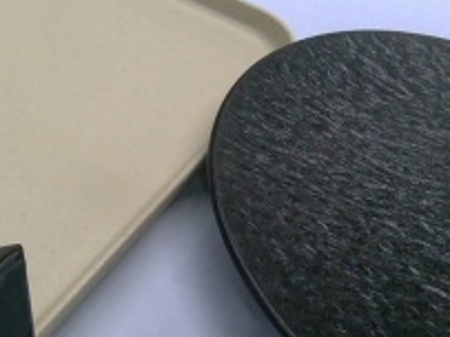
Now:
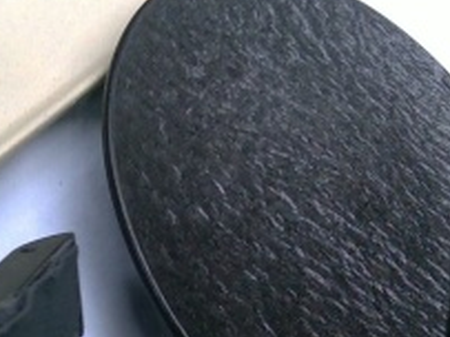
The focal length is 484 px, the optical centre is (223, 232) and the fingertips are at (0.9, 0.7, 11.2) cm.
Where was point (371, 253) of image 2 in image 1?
out of view
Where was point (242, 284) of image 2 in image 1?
[359, 305]
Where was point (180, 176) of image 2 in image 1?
[283, 220]
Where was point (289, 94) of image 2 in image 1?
[376, 133]
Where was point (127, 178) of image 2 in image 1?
[236, 227]
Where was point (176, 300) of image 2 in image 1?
[293, 320]
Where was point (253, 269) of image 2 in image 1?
[367, 291]
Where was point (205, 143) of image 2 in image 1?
[302, 189]
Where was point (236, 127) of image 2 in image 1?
[329, 172]
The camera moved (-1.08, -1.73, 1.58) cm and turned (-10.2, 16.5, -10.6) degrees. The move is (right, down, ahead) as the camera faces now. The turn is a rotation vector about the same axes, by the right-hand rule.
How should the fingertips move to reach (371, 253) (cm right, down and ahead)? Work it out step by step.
Match in image 1: out of view, so can't triangulate
Depth by eye ~ 18.6 cm
Right of the camera = (x - centre x) * depth / focal length = (371 - 223) * 18.6 / 484 = 5.7 cm
Down from the camera = (y - centre y) * depth / focal length = (253 - 232) * 18.6 / 484 = 0.8 cm
Offset = (right, down, depth) - fingertips = (5.7, 0.8, 18.6) - (0.9, 0.7, 11.2) = (4.8, 0.1, 7.4) cm
Would closing now pinch that exact spot? no
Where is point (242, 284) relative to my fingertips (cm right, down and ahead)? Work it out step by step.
Match in image 1: (359, 305)
Lens distortion: small
Corrected for the turn = (359, 305) rotated by (10.2, -16.5, 10.6) degrees = (209, 227)
Parallax in y = 227 - 284 = -57 px
Pixels from centre = 227 - 232 = -5 px
Depth = (focal length * move down - pixels from centre * move ahead) / parallax = (484 * (-1.73) - (-5) * 1.58) / (-57) = (-837.32 - (-7.9)) / (-57) = -829.42 / (-57) = 14.6 cm
Right of the camera = (x - centre x) * depth / focal length = (242 - 223) * 14.6 / 484 = 0.6 cm
Down from the camera = (y - centre y) * depth / focal length = (284 - 232) * 14.6 / 484 = 1.6 cm
Offset = (right, down, depth) - fingertips = (0.6, 1.6, 14.6) - (0.9, 0.7, 11.2) = (-0.3, 0.9, 3.4) cm
Would closing now pinch that exact spot? no
